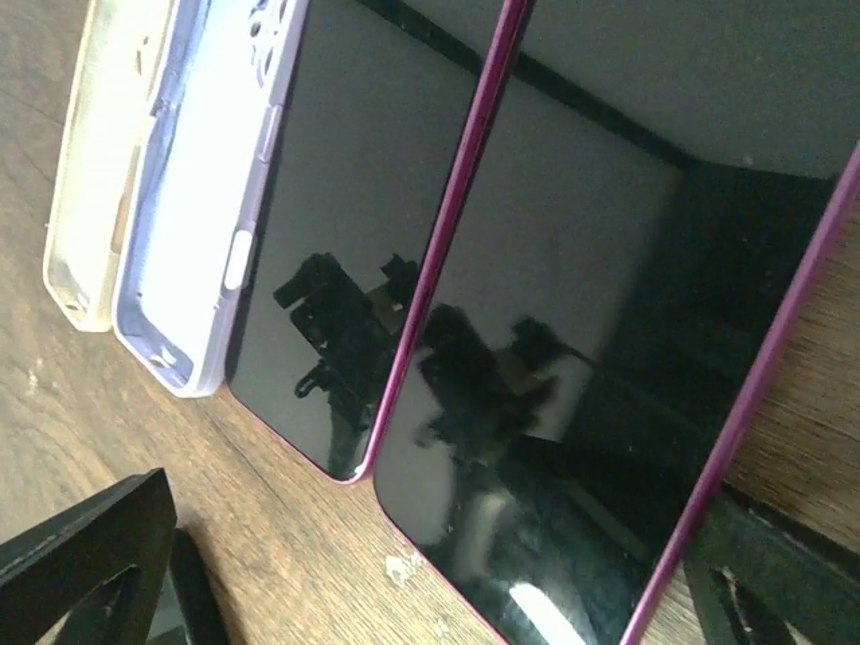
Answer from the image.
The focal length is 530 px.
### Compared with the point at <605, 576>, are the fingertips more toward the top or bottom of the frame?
top

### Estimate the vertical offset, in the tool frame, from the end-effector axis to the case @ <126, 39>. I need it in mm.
up 88 millimetres

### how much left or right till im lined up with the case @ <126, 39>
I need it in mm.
left 137 millimetres

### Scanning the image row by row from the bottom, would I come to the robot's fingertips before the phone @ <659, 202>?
yes

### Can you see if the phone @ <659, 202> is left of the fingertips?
no

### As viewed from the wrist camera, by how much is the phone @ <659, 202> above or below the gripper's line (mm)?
up 51 millimetres

